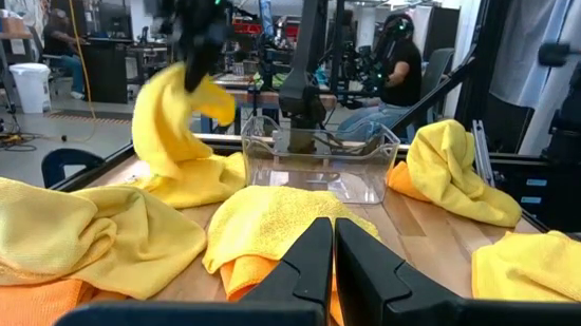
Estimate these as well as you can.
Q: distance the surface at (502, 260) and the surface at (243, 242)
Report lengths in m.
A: It's about 0.272 m.
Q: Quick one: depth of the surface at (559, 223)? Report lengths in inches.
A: Its depth is about 30.9 in.
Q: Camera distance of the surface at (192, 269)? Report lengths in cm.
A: Close to 38.4 cm.
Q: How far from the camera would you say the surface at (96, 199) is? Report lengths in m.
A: Its depth is about 0.367 m.
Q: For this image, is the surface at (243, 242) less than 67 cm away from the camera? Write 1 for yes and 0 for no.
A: 1
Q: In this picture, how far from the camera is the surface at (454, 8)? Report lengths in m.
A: Estimated at 3.016 m.
